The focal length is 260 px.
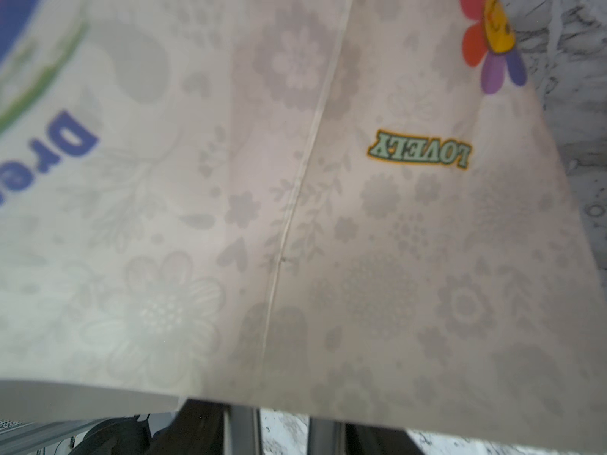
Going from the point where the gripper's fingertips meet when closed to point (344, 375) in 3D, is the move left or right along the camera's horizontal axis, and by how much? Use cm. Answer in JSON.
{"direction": "right", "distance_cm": 1.9}

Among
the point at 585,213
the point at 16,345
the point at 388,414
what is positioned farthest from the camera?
the point at 585,213

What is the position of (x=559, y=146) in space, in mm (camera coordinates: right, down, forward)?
(126, -38, 133)

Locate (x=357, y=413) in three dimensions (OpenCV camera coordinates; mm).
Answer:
(13, 44, 67)

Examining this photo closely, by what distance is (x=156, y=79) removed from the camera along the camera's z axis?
0.183 feet

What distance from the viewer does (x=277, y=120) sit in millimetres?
68

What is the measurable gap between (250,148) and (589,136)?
0.528ft

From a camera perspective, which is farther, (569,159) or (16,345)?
(569,159)

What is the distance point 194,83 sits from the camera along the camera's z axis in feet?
0.193

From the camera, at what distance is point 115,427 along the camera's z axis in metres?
0.234

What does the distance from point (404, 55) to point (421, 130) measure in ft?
0.071

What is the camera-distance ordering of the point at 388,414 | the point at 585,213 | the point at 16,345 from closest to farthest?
1. the point at 16,345
2. the point at 388,414
3. the point at 585,213

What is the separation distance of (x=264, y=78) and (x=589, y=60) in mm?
164

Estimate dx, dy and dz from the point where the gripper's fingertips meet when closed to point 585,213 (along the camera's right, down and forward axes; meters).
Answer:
(0.137, -0.054, 0.031)

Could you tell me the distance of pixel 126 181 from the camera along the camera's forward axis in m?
0.057

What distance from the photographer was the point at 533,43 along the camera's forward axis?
5.57 inches

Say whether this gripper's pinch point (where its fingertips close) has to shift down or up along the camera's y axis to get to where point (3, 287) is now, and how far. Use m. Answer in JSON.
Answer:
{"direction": "up", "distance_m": 0.036}

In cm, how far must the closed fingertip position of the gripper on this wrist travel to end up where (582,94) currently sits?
18.0

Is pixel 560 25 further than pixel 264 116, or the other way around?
pixel 560 25

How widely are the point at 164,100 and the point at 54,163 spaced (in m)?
0.027

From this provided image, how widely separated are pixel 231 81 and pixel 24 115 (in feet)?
0.147

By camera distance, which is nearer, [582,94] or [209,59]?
[209,59]

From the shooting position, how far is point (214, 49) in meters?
0.059

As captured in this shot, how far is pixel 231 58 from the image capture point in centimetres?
6.0

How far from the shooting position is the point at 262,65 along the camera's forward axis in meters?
0.063

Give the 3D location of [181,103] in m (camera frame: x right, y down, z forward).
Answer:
(-0.030, -0.028, 0.059)

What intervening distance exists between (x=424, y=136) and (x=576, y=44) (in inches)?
4.75
